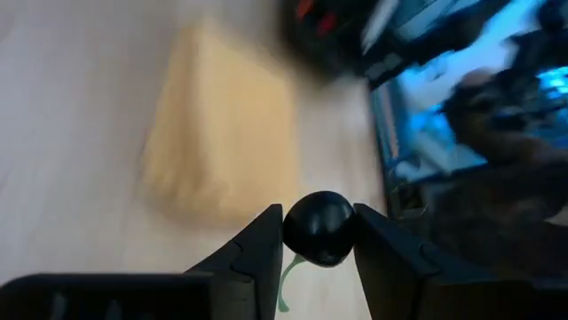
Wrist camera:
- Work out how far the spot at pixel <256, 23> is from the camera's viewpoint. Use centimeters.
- ~35 cm
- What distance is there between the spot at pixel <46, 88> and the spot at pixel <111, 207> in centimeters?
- ~8 cm
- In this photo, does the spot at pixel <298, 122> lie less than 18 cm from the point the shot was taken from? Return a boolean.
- false
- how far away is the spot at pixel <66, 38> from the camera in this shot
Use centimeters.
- ~19 cm
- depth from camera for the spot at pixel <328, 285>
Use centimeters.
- ~29 cm
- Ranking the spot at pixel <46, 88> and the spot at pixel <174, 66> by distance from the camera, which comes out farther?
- the spot at pixel <174, 66>
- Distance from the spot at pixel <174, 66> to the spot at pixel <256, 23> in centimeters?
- ~15 cm
